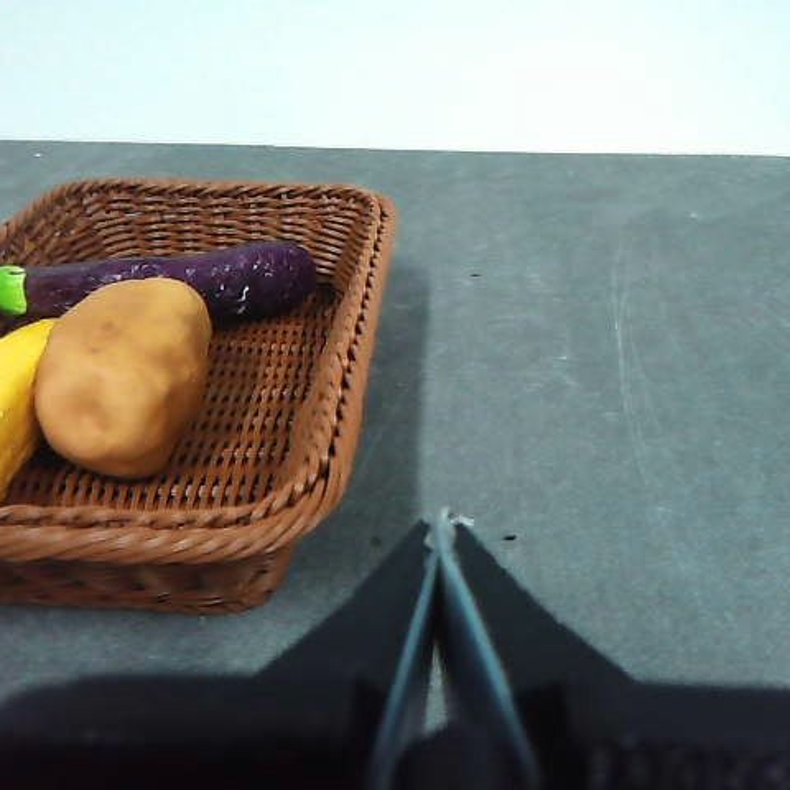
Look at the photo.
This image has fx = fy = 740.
### If a sheet were pulled sideways across the picture so it covered the purple eggplant before the orange-brown potato, which side would it come from, right or left?
Right.

### Keeping the orange-brown potato visible while masking the purple eggplant, from which side of the image should a card slide in: right or left?
Right.

### If something struck the wicker basket @ (191, 539) on its right as seen in the photo, would the wicker basket @ (191, 539) move toward the edge or the middle of the frame?
The edge.

